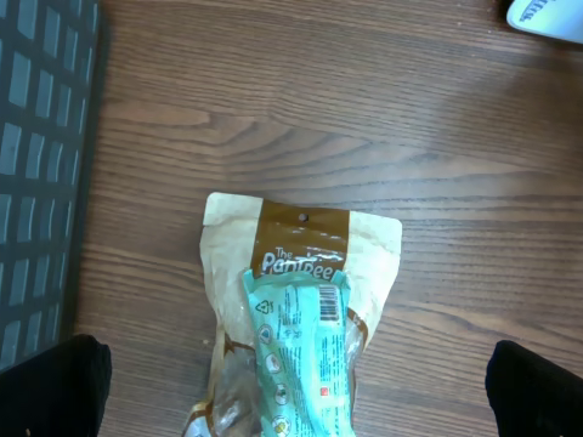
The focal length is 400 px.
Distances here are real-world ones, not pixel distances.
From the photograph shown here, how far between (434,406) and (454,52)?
284 millimetres

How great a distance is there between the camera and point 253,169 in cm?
31.8

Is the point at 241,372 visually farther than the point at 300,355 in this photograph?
Yes

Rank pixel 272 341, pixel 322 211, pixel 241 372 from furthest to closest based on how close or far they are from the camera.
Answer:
pixel 322 211 > pixel 241 372 > pixel 272 341

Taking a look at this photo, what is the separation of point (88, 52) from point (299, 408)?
277 mm

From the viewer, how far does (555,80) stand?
0.313 m

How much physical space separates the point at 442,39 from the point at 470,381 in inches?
10.84

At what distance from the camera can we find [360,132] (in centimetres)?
31.6

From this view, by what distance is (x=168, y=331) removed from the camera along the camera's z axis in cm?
31.7

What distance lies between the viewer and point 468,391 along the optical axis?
0.310 metres

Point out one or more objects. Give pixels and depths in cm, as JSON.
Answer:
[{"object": "teal packet", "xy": [311, 352], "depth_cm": 26.5}, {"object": "brown snack bag", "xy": [305, 243], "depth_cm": 29.2}]

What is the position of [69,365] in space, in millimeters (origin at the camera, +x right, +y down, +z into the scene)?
(-47, 31, 83)

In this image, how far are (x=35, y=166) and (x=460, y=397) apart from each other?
341mm

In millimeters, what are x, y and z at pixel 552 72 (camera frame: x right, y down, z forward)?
(209, -118, 313)

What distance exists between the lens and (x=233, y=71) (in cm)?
32.0

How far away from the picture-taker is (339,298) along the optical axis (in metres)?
0.275

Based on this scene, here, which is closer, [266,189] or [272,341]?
[272,341]

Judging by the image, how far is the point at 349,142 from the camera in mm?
316
